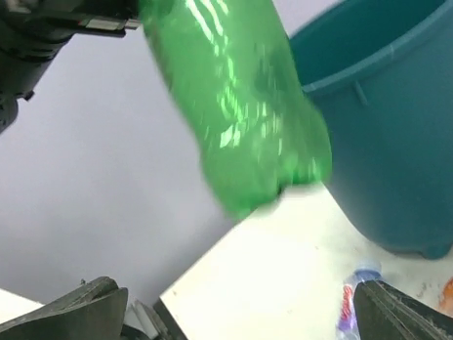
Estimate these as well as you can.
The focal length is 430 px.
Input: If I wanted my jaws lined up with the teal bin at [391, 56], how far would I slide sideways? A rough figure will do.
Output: right: 12 centimetres
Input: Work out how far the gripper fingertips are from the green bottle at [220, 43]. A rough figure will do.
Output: 11 centimetres
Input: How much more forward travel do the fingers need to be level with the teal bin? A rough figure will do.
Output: 25 centimetres
